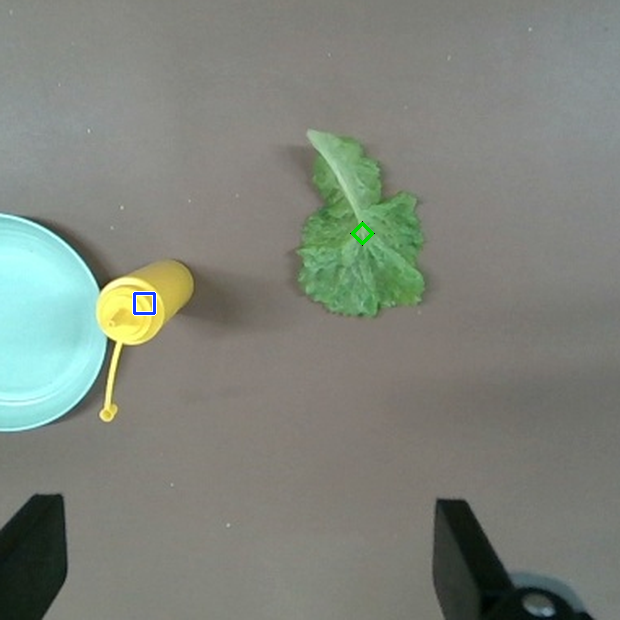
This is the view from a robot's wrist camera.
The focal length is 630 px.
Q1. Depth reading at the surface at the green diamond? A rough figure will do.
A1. 21 inches

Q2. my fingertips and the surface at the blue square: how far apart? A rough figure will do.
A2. 11 inches

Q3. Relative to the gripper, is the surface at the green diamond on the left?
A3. no

